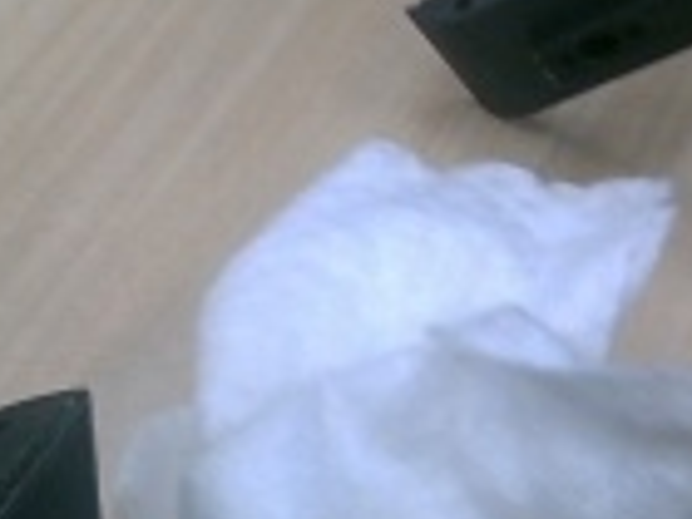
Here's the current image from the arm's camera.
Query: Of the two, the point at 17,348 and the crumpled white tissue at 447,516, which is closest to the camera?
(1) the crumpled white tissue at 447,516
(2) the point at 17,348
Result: (1)
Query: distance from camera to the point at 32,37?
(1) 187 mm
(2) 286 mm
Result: (1)
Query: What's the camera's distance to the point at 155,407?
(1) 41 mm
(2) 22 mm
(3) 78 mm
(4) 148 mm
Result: (4)
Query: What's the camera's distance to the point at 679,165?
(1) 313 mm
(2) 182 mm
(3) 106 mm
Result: (2)
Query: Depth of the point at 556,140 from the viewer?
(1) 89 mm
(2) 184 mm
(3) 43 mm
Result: (2)
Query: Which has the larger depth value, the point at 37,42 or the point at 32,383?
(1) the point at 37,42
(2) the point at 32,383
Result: (1)
